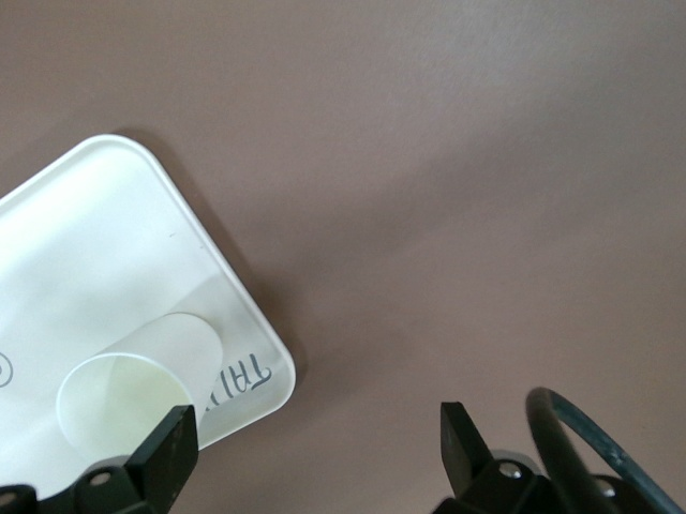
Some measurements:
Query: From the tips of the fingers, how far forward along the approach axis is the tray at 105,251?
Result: about 12.8 centimeters
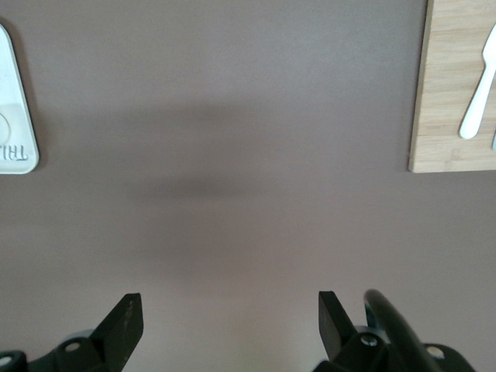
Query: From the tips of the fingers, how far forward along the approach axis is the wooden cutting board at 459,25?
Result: about 23.5 centimeters
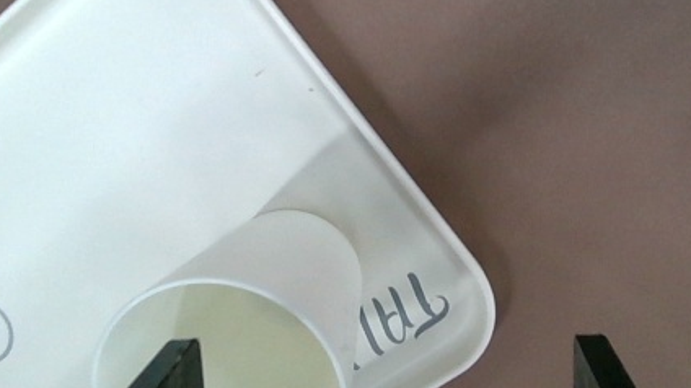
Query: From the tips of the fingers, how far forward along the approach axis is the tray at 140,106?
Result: about 9.5 centimeters
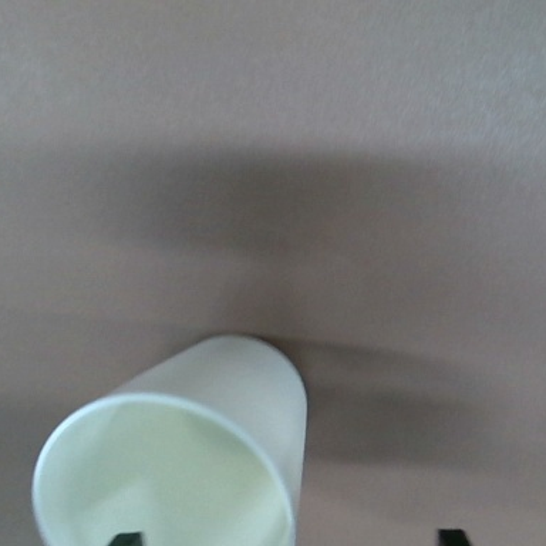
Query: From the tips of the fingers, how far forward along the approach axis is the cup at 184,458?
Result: about 5.3 centimeters
